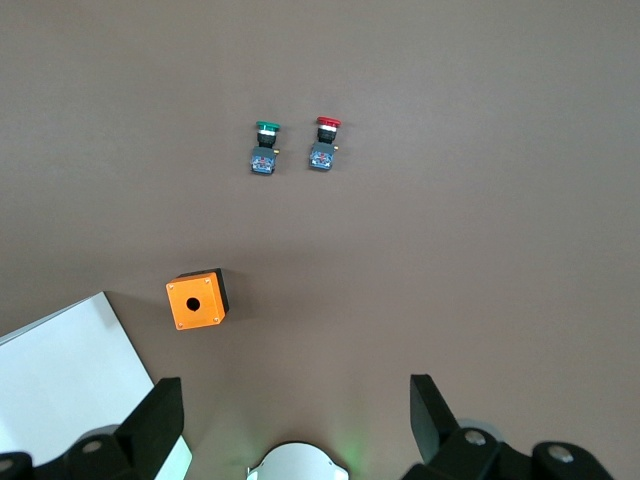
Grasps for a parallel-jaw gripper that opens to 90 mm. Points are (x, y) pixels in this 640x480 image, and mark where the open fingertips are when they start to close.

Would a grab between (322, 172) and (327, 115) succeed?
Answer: Yes

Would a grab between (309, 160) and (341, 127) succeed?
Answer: No

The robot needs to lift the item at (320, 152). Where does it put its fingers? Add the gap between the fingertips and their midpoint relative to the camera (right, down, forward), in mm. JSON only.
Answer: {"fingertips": [[308, 140], [341, 147]], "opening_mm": 54, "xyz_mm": [5, -155, 615]}

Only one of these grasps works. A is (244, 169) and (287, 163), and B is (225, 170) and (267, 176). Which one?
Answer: A

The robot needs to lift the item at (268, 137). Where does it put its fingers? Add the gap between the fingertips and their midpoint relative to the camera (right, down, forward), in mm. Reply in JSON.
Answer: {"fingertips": [[250, 144], [284, 152]], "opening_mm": 56, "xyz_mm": [-87, -148, 617]}

